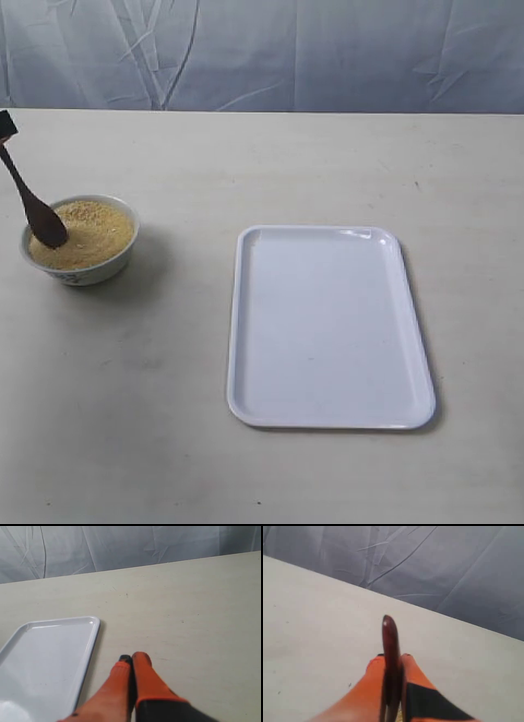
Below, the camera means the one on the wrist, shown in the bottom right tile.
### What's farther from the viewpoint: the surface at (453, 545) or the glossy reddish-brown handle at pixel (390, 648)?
the surface at (453, 545)

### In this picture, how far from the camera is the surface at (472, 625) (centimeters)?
55.7 centimeters

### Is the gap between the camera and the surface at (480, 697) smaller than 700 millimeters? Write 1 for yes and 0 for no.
1

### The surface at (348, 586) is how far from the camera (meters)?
0.423 meters

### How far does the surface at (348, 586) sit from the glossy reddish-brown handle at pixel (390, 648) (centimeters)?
34.8 centimeters

